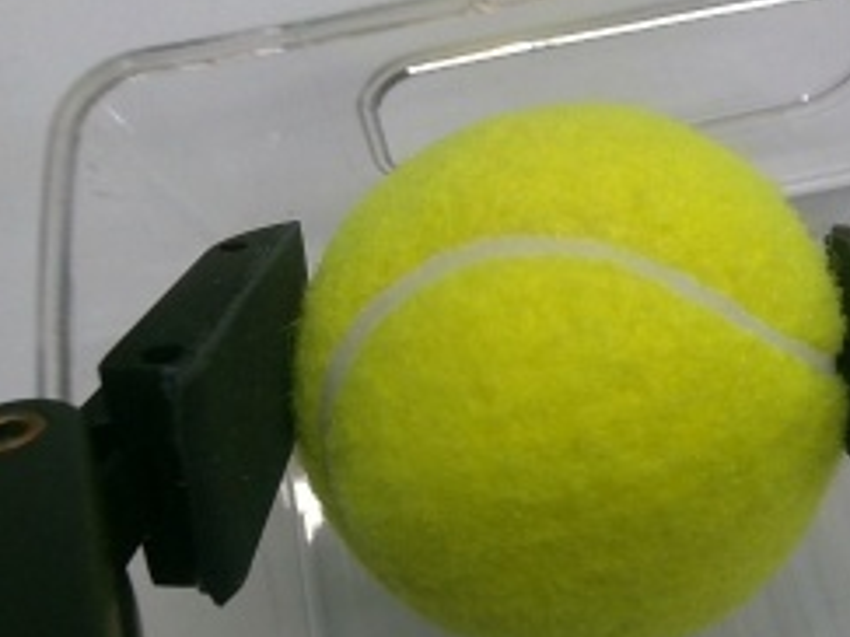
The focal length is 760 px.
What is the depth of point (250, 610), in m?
0.141
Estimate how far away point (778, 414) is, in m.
0.086
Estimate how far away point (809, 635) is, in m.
0.140
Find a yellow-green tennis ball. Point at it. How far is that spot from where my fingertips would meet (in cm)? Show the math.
Where the fingertips would meet: at (547, 310), depth ~ 10.8 cm
Yellow-green tennis ball: at (571, 404), depth ~ 8.0 cm
Forward = object depth - fingertip depth = 8.0 - 10.8 = -2.8 cm
Right of the fingertips ~ 0.1 cm
Down from the fingertips ~ 1.1 cm
Total distance = sqrt(forward**2 + right**2 + down**2) = sqrt((-2.8)**2 + 0.1**2 + 1.1**2) = 3.0 cm
